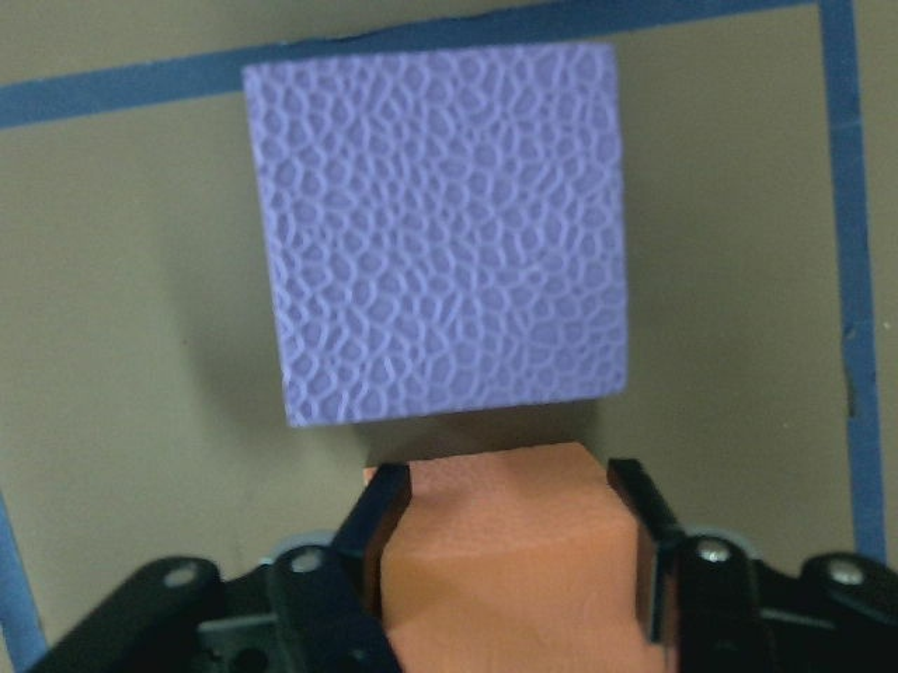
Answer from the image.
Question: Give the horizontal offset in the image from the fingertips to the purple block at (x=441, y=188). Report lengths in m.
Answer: left by 0.014m

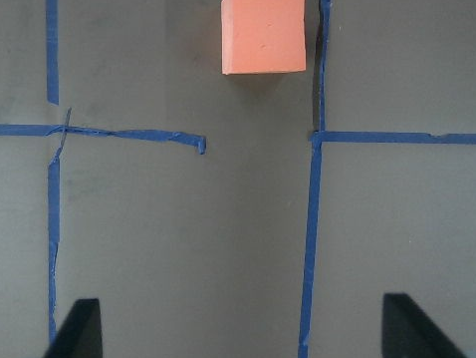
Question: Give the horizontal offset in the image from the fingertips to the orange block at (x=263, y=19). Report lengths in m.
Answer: right by 0.031m

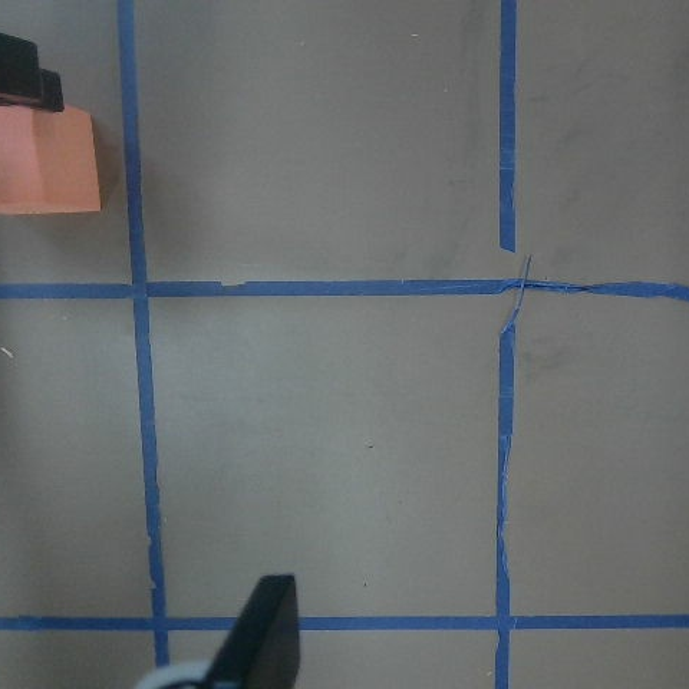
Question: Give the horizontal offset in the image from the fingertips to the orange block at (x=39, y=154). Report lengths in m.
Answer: left by 0.245m

